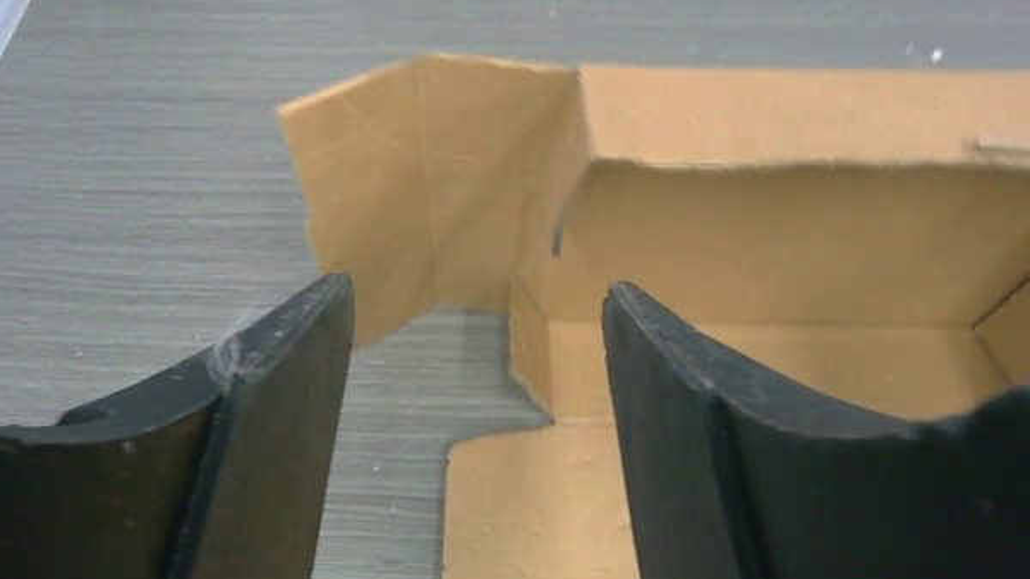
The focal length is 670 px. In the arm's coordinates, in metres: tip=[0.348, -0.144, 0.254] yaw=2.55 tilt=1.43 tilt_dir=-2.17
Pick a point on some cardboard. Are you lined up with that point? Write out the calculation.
Cardboard: pixel (830, 219)
Spot straight below the gripper: (473, 478)
Gap right in the picture ~ 0.168 m
Gap up in the picture ~ 0.097 m
Picture right, in the arm's axes = (cos(yaw), sin(yaw)) = (cos(2.55), sin(2.55)) = (-0.830, 0.558)
Picture up, in the arm's axes = (-sin(yaw), cos(yaw)) = (-0.558, -0.830)
Move = gap right * picture right + gap up * picture up = 0.168 * (-0.830, 0.558) + 0.097 * (-0.558, -0.830) = (-0.194, 0.013) m
Goal = tip + move = (0.348, -0.144) + (-0.194, 0.013) = (0.154, -0.131) m
Length of the move = sqrt((-0.194)**2 + 0.013**2) = 0.194 m
Lined up (within 0.02 m)? 0.194 >= 0.02, so no
